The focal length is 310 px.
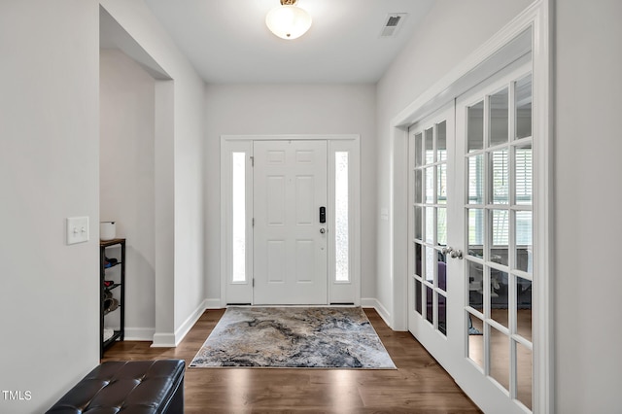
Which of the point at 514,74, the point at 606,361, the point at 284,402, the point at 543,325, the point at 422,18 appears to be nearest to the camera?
the point at 606,361

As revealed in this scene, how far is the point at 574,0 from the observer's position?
3.63 ft

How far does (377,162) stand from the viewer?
12.2 feet

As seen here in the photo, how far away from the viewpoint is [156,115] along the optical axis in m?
2.73

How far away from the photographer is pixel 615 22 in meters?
0.98

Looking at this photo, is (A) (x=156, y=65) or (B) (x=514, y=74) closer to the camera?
(B) (x=514, y=74)

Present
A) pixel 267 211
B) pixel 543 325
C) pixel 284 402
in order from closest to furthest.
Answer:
pixel 543 325 → pixel 284 402 → pixel 267 211

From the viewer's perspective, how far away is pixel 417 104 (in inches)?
98.5

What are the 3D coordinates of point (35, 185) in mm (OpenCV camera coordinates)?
(-1095, -87, 1238)

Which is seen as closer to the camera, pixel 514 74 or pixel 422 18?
pixel 514 74

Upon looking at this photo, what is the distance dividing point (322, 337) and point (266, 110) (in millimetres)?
2610

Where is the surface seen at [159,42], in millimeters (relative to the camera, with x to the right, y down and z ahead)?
(-1195, -1302, 2463)

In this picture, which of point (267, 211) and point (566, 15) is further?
point (267, 211)

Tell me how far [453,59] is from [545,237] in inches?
51.2

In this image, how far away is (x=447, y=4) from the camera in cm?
205

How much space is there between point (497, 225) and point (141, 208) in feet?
9.35

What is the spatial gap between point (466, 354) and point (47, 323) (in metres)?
2.28

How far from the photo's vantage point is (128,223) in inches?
114

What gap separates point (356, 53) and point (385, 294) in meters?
2.49

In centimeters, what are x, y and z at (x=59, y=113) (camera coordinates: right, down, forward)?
(-110, -41, 137)

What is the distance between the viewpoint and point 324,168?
3.78 metres

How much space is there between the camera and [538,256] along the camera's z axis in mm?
1257

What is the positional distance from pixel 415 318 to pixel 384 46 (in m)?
2.54
